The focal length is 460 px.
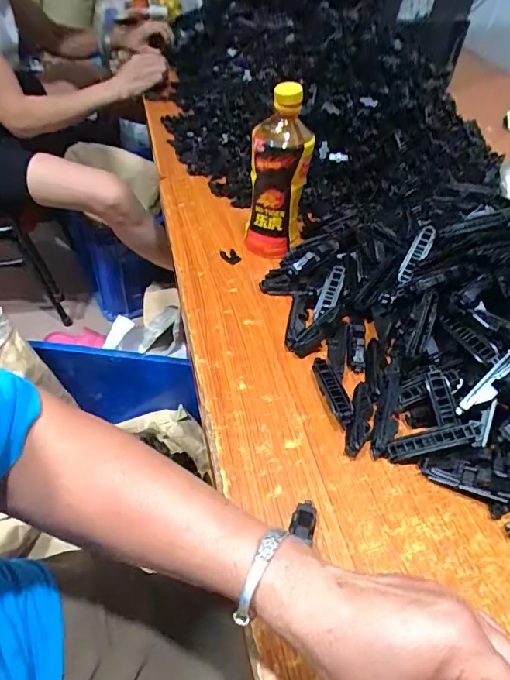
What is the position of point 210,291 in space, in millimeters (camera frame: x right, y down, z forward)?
(-54, -59, 560)

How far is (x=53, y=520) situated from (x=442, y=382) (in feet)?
1.12

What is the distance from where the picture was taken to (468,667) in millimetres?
220

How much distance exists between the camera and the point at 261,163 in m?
0.53

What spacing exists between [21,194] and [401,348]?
989 millimetres

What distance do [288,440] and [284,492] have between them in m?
0.05

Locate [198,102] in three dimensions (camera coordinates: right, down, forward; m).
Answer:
(-0.108, -0.455, 0.882)

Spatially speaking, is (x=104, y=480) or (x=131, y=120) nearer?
(x=104, y=480)

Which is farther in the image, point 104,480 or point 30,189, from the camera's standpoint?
point 30,189

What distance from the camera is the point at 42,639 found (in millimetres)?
366

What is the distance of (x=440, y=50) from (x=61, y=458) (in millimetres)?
1133

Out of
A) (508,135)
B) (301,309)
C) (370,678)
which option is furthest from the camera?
(508,135)

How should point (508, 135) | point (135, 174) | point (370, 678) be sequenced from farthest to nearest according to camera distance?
point (135, 174) → point (508, 135) → point (370, 678)

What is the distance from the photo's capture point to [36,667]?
349mm

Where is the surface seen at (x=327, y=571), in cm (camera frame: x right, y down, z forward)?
(4.1, 13.1, 25.9)

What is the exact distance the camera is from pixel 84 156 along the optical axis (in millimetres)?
1323

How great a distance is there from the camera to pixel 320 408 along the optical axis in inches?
17.72

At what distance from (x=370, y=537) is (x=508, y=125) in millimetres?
982

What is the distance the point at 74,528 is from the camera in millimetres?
281

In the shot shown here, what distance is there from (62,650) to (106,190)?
2.905ft

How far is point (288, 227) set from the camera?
0.58 m

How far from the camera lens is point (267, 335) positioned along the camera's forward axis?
511 mm
